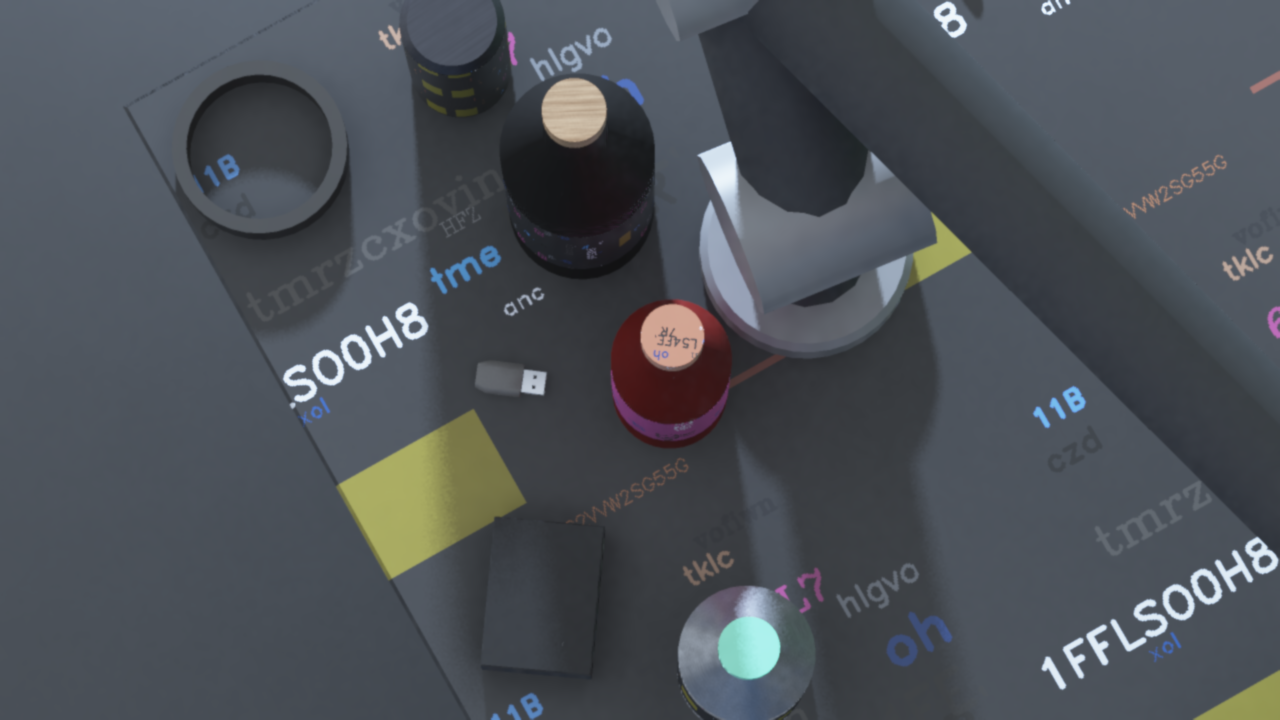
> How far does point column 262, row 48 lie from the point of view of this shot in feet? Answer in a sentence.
In camera coordinates, point column 262, row 48 has a depth of 8.9 ft.
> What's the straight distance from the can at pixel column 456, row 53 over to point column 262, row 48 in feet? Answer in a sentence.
Going straight from the can at pixel column 456, row 53 to point column 262, row 48 covers 0.6 ft.
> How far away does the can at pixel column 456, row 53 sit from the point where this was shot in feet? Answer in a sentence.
Measured from the camera, the can at pixel column 456, row 53 is 8.4 ft away.
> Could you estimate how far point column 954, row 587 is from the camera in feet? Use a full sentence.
The distance from the camera to point column 954, row 587 comes out to 8.8 ft.
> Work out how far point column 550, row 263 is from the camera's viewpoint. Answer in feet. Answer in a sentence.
Point column 550, row 263 has a depth from the camera of 8.7 ft.
